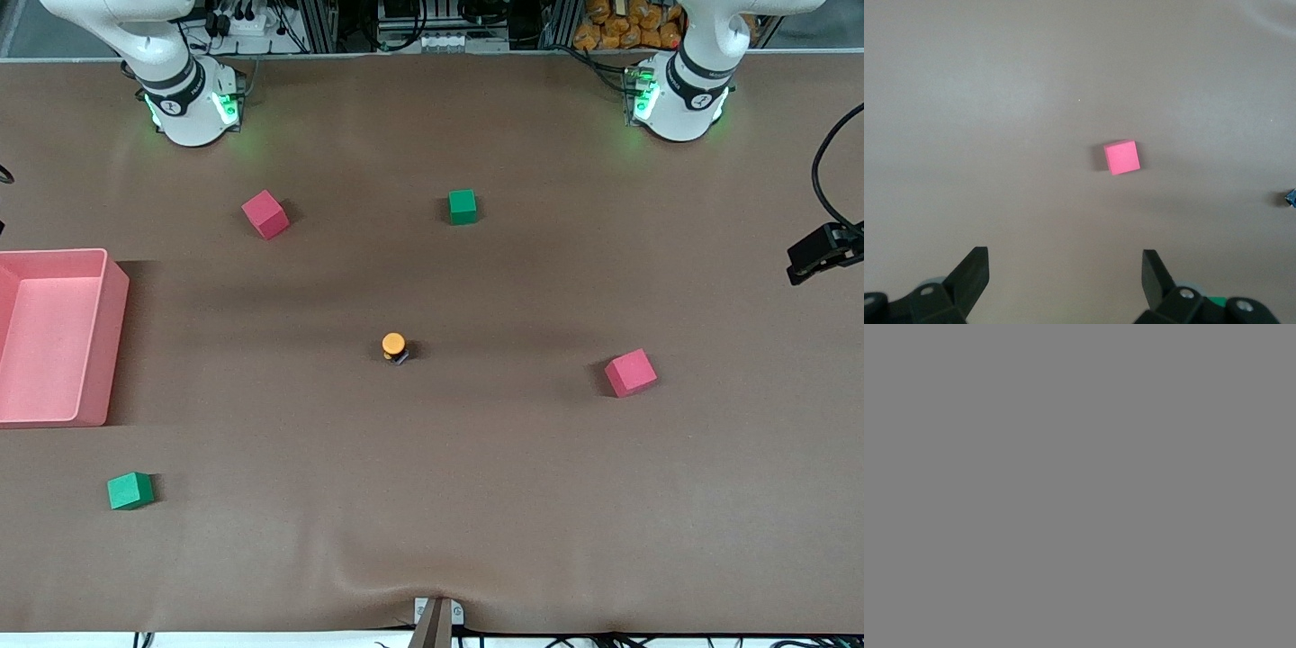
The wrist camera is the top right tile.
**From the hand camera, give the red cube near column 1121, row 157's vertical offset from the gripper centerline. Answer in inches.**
Up 1.8 inches.

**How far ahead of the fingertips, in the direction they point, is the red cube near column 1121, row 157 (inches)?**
Approx. 15.0 inches.

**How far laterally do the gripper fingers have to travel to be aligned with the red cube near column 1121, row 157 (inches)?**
Right 3.6 inches.

